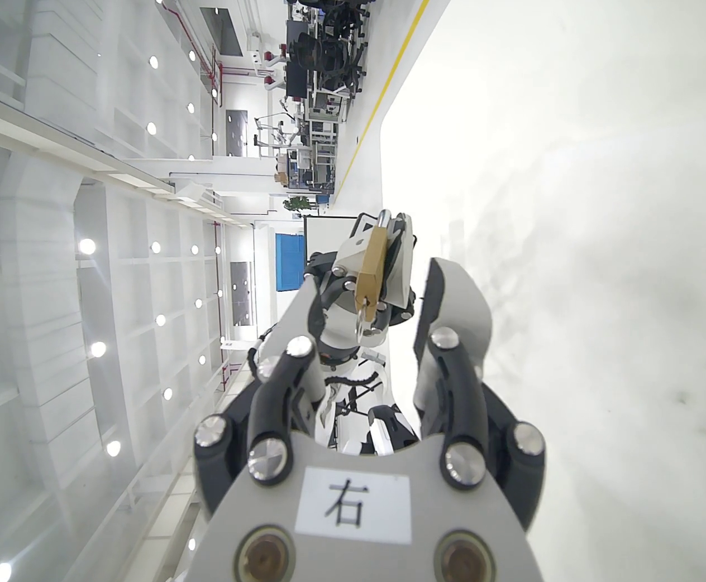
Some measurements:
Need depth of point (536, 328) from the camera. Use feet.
Roughly 0.6ft.

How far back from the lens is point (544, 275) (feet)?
Roughly 0.6ft.

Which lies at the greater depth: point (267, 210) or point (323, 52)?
Point (267, 210).

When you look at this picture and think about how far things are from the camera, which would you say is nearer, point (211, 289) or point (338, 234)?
Point (338, 234).

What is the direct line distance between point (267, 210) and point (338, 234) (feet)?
Roughly 15.6ft.

